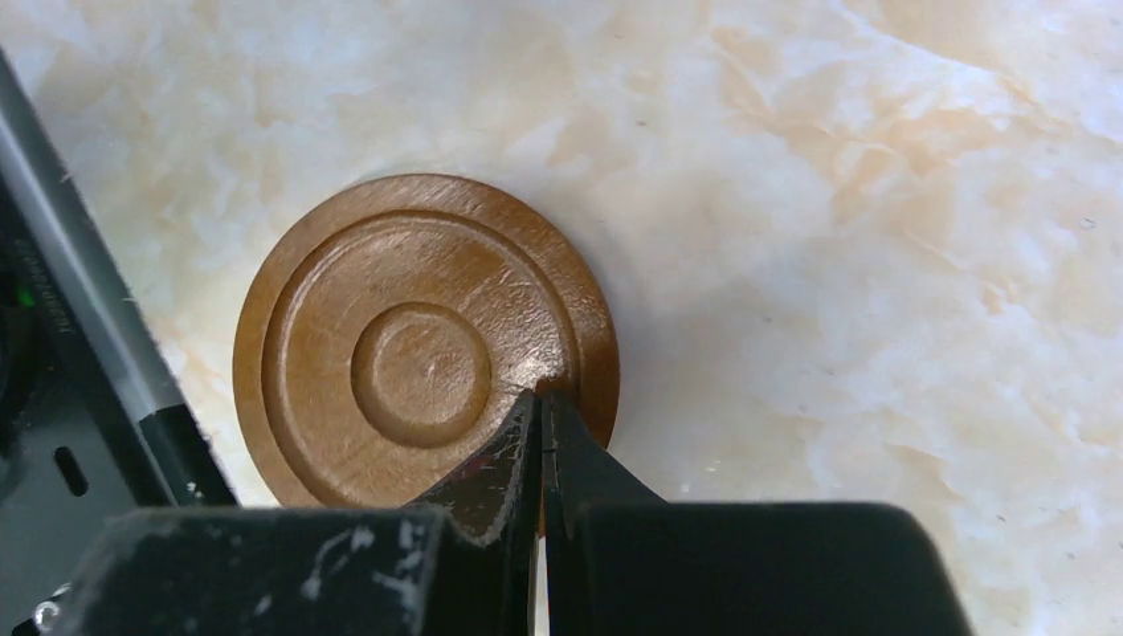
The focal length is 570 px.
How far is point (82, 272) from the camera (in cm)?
17.9
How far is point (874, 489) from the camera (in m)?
0.15
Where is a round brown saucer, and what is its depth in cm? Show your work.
Pixel: (427, 308)
Endpoints: (235, 387), (593, 281)
Span in the image = sqrt((593 - 235)^2 + (387 - 281)^2) = 373 px
True span: about 11.0 cm
Depth = focal length * true span / span in the image = 570 * 11.0 / 373 = 16.8 cm
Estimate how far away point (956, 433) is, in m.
0.15
